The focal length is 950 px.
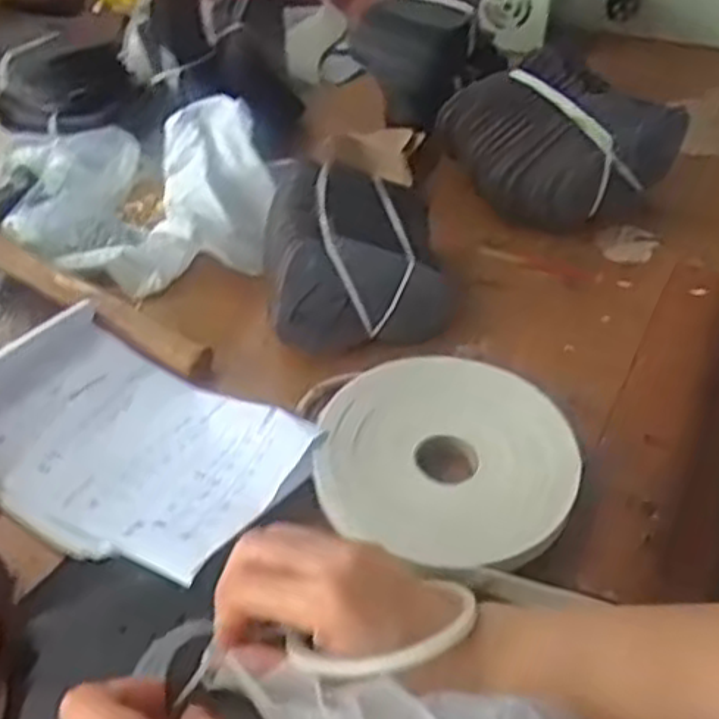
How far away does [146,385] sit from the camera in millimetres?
650

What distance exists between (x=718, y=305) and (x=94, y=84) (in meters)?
0.556

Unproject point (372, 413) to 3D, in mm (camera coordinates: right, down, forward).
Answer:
(9, 34, 592)

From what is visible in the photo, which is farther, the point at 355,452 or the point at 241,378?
the point at 241,378

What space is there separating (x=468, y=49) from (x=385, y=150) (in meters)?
0.128

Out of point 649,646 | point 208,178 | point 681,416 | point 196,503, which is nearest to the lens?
point 649,646

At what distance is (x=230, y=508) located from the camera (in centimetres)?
55.5

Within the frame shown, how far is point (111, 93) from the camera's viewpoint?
2.812 ft

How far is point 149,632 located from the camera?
49.7 cm

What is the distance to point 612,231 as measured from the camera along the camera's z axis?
0.783m

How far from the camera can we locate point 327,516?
1.820ft

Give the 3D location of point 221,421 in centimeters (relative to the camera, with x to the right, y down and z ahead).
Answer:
(-9.0, 4.1, 62.2)

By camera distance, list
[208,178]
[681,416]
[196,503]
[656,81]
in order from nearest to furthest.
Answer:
[196,503] → [681,416] → [208,178] → [656,81]

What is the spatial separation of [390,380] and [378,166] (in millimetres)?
300

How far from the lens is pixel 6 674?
47.3 cm

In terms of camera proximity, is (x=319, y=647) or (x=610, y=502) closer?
(x=319, y=647)

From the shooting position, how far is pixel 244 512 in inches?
21.60

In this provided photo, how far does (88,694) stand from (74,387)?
0.928 ft

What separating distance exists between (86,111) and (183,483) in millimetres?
392

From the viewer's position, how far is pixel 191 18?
33.09 inches

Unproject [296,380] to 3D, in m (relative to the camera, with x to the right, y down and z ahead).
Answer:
(-0.044, 0.015, 0.673)

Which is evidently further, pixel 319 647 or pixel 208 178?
pixel 208 178

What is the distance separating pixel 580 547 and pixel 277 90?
53.0cm
